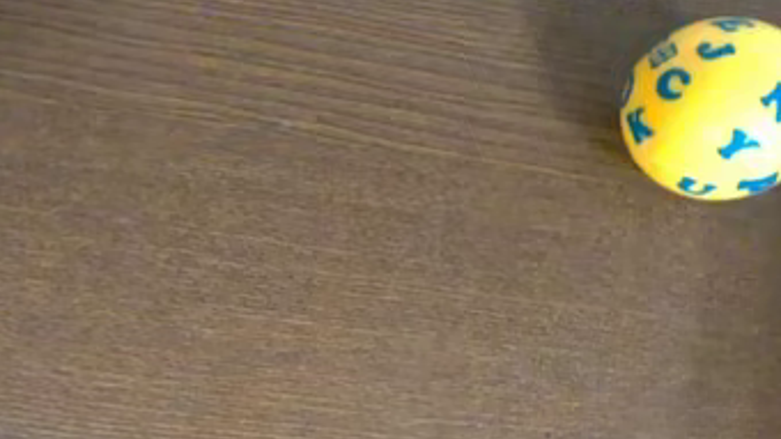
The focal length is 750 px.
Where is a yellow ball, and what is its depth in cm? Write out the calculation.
Position in the image: (722, 102)
Edges: (722, 19), (722, 198)
Apparent size = 198 - 19 = 179 px
Physical size ≈ 6.2 cm
Depth = focal length * physical size / apparent size = 750 * 6.2 / 179 = 26.0 cm
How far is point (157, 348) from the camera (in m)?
0.28
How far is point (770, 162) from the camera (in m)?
0.25
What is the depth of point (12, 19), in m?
0.30
